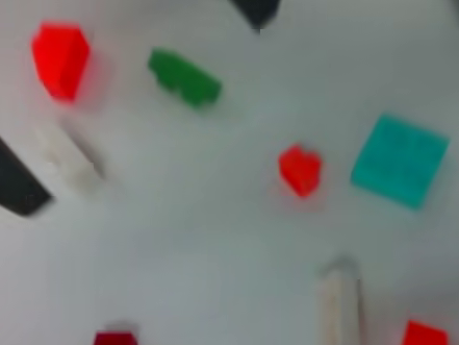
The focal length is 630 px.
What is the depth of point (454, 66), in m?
0.29
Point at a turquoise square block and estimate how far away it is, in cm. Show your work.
Pixel: (402, 154)
Endpoints: (364, 146), (434, 174)
Apparent span = sqrt((434 - 364)^2 + (174 - 146)^2) = 75 px
True span ≈ 3.1 cm
Depth = focal length * true span / apparent span = 630 * 3.1 / 75 = 26.0 cm
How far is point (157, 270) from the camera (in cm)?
26.8
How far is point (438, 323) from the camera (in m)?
0.25
